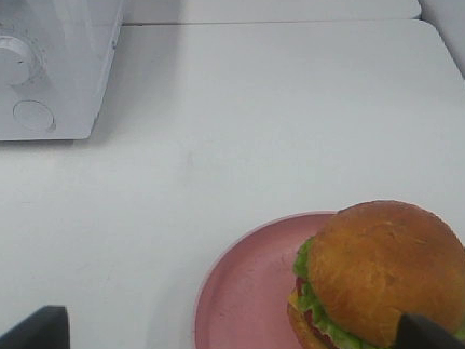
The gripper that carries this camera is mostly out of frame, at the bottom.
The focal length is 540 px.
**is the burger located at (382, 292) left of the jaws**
No

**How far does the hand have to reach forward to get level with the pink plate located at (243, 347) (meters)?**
0.218 meters forward.

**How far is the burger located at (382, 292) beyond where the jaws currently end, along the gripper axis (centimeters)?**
The burger located at (382, 292) is 16.7 centimeters ahead.

